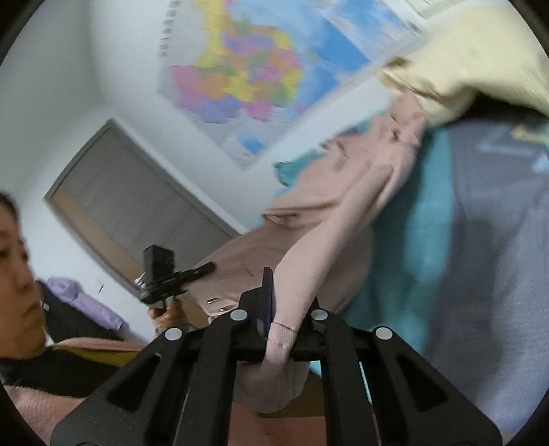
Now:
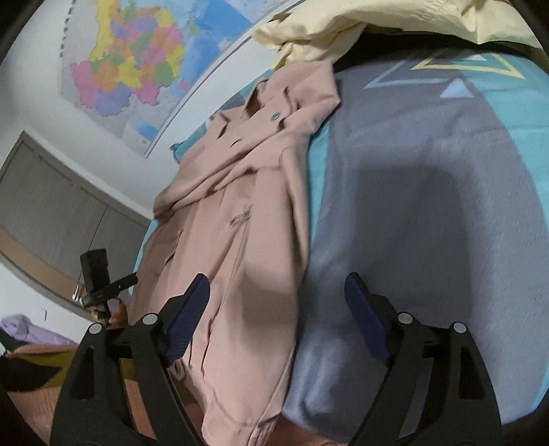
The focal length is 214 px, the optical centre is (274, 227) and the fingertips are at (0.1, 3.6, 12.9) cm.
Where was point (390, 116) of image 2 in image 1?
[499, 183]
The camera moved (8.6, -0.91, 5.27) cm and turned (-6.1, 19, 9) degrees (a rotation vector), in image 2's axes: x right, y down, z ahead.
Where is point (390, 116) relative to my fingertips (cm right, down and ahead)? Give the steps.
Match in image 1: (499, 183)
Lens distortion: too large to triangulate
Estimated depth ≈ 13.9 cm
Right of the camera ≈ 9.5 cm
Down from the camera ≈ -9.1 cm
From the fingertips = (right, down, depth) − fingertips = (9.5, -9.1, 13.9) − (0.1, 3.6, 12.9) = (9.4, -12.7, 1.0) cm
Between the fingers? no
